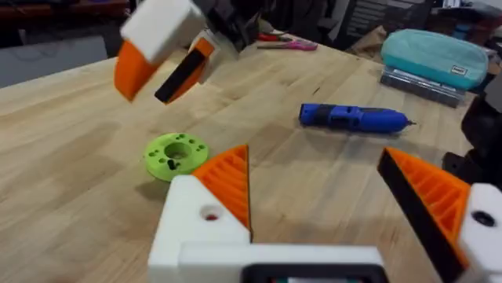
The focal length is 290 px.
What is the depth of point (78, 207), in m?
0.330
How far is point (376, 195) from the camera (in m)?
0.413
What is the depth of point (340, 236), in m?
0.347
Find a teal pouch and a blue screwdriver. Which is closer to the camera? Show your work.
Teal pouch: at (435, 50), depth ≈ 70.3 cm
Blue screwdriver: at (352, 117), depth ≈ 51.9 cm
Compare the depths: 51.9 < 70.3
Closer to the camera: blue screwdriver
